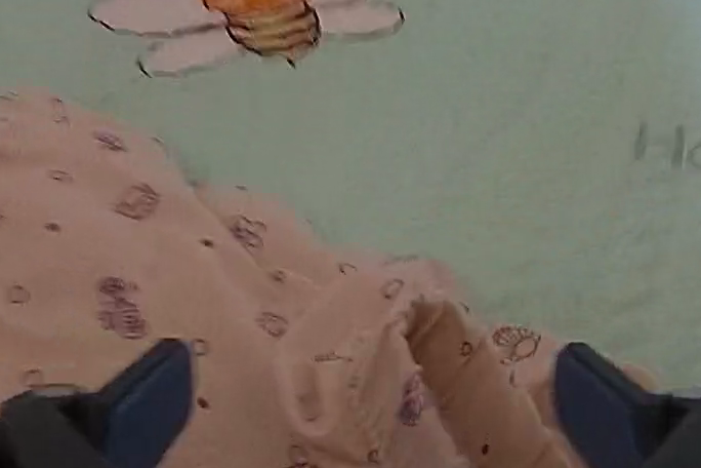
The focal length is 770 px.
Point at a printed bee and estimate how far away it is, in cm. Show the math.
Location: (277, 10)
Edges: (108, 28), (389, 3)
Apparent size = sqrt((389 - 108)**2 + (28 - 3)**2) = 282 px
True size ~ 16.1 cm
Distance = focal length * true size / apparent size = 770 * 16.1 / 282 = 44.0 cm
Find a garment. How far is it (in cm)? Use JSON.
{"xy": [357, 423], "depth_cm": 20.0}
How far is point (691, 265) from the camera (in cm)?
27.5
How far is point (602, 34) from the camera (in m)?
0.422
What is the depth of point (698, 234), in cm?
28.9
